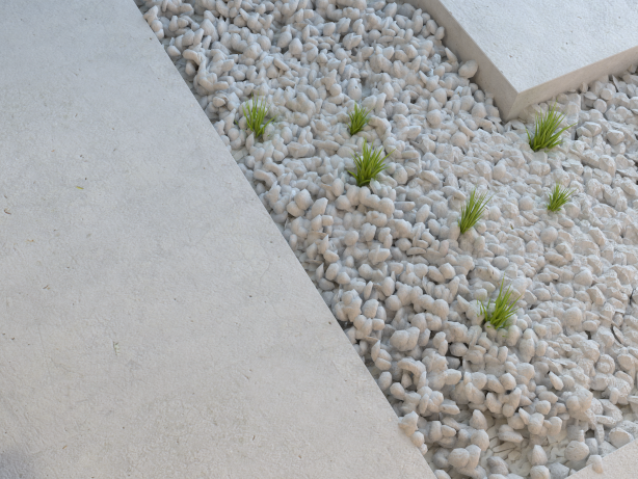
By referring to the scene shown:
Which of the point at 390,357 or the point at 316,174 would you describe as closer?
the point at 390,357

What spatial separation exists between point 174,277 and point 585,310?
917mm

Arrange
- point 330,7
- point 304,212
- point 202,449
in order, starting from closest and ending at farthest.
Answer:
point 202,449 → point 304,212 → point 330,7

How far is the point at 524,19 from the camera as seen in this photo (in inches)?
97.1

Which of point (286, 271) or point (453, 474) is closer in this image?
point (453, 474)

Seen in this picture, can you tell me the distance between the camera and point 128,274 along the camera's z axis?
6.47 ft

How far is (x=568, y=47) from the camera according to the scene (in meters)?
2.43

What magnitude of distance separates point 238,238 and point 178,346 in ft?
0.99

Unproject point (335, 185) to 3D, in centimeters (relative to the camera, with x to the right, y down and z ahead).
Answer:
(4, -12, 214)

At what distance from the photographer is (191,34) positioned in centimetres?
236

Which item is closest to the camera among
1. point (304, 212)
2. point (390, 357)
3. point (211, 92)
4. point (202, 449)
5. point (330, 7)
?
point (202, 449)

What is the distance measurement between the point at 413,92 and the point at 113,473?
1221 mm

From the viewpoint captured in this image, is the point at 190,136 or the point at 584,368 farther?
the point at 190,136

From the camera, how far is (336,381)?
190cm

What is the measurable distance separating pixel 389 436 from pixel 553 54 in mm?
1126

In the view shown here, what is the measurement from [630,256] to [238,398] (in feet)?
3.24

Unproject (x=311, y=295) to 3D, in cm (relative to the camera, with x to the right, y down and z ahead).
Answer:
(-2, 12, 200)

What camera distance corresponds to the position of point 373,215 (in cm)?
212

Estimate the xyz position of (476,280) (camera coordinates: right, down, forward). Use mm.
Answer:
(351, 92, 2090)

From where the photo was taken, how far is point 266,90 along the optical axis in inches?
91.7

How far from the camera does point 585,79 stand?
246 cm

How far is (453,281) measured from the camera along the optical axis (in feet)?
6.69

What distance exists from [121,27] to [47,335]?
2.94ft
